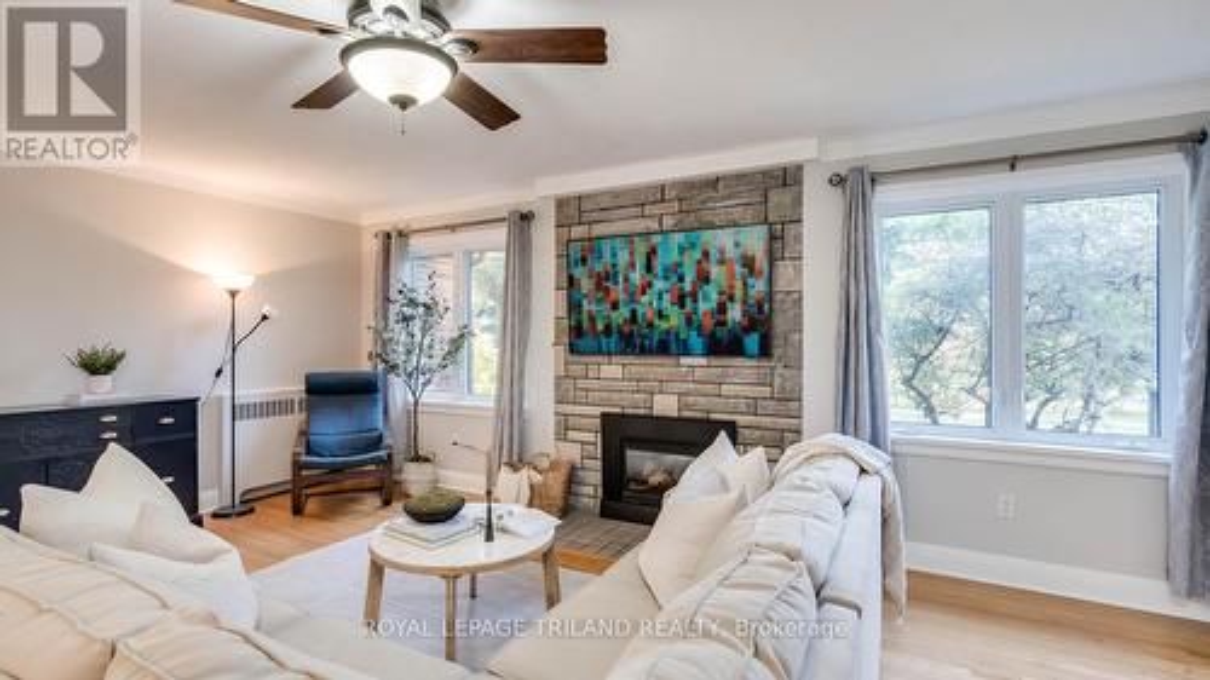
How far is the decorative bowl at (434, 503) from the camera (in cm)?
241.3
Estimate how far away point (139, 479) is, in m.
1.734
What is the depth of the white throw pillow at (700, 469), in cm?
219.1
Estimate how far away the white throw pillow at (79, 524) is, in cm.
154.5
